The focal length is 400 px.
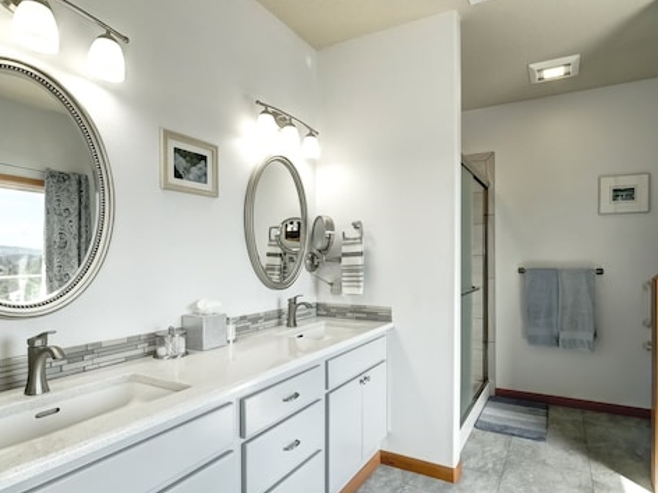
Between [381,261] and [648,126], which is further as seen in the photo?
[648,126]

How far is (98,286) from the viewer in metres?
1.46

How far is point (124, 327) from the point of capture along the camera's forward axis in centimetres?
153

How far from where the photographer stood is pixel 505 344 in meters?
3.43

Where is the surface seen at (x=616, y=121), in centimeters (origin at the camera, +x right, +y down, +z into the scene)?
(229, -99, 304)

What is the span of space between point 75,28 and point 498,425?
3262 millimetres

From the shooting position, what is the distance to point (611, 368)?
3.03m

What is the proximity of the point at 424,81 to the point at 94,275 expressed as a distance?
1.90 meters

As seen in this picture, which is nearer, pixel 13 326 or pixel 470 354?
pixel 13 326

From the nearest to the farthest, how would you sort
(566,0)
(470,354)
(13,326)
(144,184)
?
(13,326) → (144,184) → (566,0) → (470,354)

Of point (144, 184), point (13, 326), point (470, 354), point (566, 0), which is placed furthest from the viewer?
point (470, 354)

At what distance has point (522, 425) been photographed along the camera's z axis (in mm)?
2818

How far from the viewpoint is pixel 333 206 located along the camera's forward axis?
101 inches

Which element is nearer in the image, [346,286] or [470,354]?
[346,286]

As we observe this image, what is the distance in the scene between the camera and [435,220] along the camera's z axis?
2.22 m

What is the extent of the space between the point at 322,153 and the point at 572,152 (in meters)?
2.14

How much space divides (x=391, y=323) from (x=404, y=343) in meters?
0.14

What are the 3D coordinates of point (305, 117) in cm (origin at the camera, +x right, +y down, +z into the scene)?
(-14, -81, 254)

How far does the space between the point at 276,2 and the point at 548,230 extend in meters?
2.67

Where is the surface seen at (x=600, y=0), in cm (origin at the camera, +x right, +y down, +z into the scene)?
(143, -130, 204)

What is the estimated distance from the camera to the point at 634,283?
2.95 meters

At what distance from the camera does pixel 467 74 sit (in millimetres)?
2916

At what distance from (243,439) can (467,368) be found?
6.44ft
